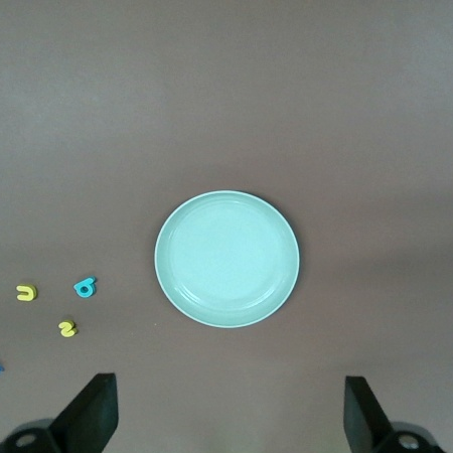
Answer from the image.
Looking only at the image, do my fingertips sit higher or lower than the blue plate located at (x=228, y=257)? Lower.
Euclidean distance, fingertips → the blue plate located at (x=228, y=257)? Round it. Approximately 40 centimetres.
